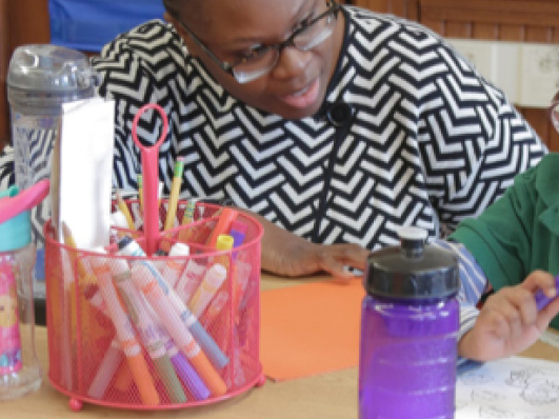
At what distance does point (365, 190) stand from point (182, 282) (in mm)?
654

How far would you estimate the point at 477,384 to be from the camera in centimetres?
112

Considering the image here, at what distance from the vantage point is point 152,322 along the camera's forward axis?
1.02 m

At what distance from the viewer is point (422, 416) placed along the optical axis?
86 centimetres

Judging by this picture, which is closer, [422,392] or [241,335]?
[422,392]

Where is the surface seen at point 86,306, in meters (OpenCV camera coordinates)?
(-0.17, 0.09, 1.06)

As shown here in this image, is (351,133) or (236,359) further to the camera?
(351,133)

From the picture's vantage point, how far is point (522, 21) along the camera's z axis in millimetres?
2881

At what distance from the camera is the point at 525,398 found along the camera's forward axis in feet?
3.56

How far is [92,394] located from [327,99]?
0.70 meters

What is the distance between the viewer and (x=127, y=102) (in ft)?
5.57

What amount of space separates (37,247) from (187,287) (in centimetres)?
19

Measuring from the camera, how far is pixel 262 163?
1678 mm

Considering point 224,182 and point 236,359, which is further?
point 224,182

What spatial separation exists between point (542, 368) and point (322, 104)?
0.62m

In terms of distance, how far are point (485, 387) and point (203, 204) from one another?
332 millimetres

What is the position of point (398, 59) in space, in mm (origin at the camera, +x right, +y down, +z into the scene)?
(168, -213, 1635)

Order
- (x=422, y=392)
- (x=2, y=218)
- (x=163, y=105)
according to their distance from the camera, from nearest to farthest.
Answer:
(x=422, y=392) < (x=2, y=218) < (x=163, y=105)

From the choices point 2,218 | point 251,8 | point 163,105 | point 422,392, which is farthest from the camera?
point 163,105

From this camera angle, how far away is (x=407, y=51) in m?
1.64

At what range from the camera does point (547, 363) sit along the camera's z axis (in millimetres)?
1172

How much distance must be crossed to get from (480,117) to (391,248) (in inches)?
31.6

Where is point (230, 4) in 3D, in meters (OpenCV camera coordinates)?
(-0.06, -0.26, 1.46)
